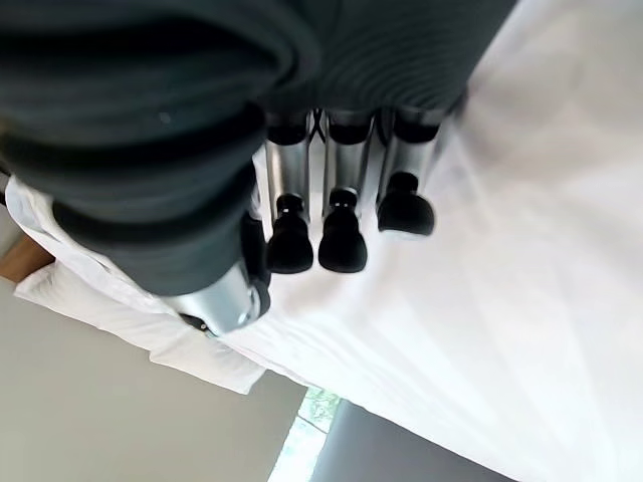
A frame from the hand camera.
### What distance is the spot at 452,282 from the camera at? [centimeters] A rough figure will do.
19cm or so.

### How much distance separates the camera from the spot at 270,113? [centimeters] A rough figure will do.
The spot at 270,113 sits about 11cm away.

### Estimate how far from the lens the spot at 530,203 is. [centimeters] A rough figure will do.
About 13cm.

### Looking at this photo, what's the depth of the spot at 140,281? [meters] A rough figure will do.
Roughly 0.08m.

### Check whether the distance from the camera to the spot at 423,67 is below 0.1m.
yes

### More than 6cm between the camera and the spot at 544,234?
yes

